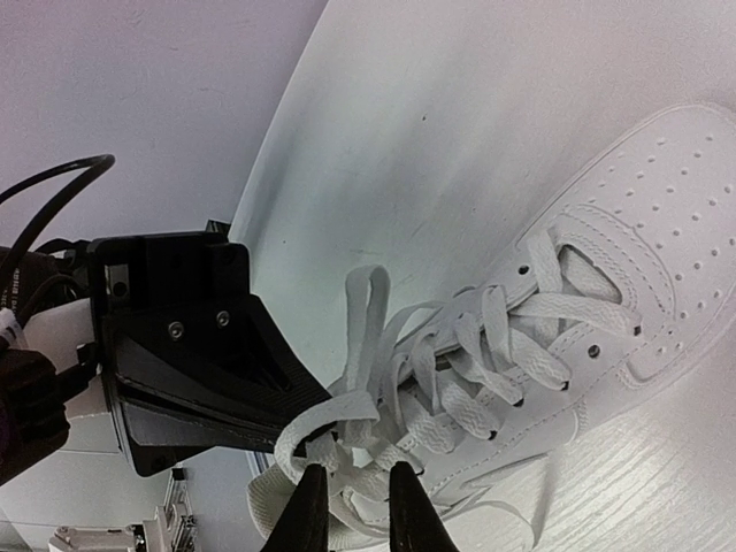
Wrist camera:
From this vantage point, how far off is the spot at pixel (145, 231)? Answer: roughly 0.624 metres
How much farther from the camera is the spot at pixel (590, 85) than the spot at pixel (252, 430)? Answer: roughly 0.063 metres
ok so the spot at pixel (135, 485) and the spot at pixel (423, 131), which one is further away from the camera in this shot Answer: the spot at pixel (135, 485)
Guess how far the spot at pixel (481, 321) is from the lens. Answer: roughly 0.124 metres
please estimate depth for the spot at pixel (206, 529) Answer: roughly 0.596 metres
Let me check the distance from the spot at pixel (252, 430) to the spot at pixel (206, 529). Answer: roughly 0.693 metres
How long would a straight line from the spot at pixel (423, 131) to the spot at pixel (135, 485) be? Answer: roughly 1.936 metres
